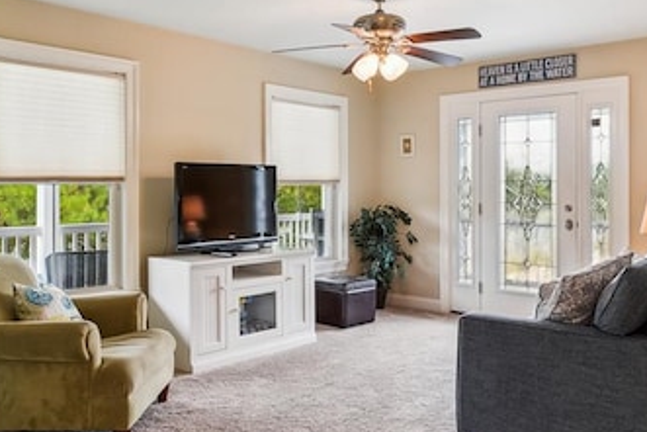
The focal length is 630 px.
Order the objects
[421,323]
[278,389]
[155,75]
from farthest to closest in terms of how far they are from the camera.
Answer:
[421,323], [155,75], [278,389]

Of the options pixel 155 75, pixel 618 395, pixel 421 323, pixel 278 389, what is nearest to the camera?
pixel 618 395

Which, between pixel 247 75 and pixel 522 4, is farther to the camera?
pixel 247 75

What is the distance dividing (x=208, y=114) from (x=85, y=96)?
1.03 meters

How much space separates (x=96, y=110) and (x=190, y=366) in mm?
1866

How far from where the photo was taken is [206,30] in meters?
4.78

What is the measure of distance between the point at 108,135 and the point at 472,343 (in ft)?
9.45

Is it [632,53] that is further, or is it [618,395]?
[632,53]

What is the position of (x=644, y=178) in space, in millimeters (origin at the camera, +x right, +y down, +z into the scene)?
(2605, -306, 4961)

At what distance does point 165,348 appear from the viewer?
357 centimetres

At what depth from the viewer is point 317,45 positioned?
495 centimetres

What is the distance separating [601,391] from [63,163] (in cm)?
347

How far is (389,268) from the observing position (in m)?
6.35

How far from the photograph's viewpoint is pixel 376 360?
181 inches

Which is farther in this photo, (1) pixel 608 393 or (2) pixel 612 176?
(2) pixel 612 176

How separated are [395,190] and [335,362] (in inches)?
99.8

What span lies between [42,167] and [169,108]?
107cm

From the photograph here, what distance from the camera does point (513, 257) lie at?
5789mm

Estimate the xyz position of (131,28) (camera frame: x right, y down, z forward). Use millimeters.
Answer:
(-1381, -1366, 4546)

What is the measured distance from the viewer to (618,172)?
5.07 metres

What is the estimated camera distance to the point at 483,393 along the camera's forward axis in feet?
9.78

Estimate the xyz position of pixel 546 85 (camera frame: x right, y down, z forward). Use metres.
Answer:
(1.99, -1.17, 5.46)

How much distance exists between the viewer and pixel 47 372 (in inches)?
120
